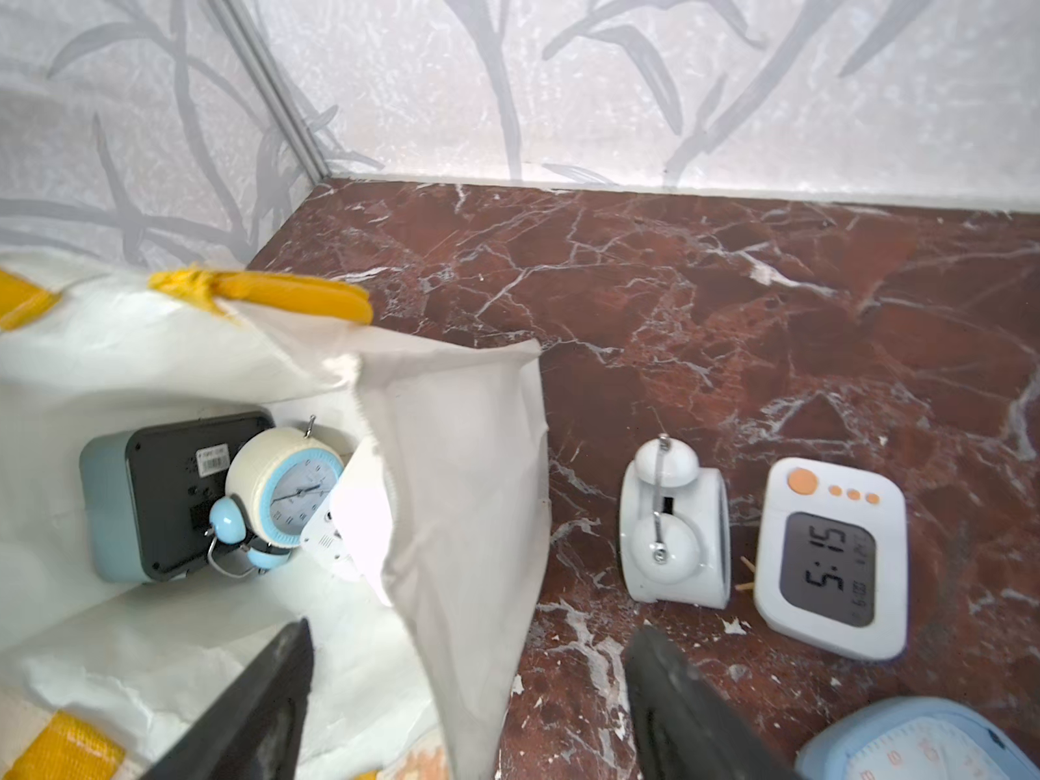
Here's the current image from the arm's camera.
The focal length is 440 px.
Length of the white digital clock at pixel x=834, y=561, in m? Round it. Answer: 0.10 m
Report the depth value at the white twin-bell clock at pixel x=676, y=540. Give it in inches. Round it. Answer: 9 in
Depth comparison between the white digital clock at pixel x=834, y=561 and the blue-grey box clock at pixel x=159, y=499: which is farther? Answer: the blue-grey box clock
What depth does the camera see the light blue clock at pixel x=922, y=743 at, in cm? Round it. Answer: 21 cm
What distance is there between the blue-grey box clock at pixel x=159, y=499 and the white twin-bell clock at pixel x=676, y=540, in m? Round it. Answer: 0.32 m
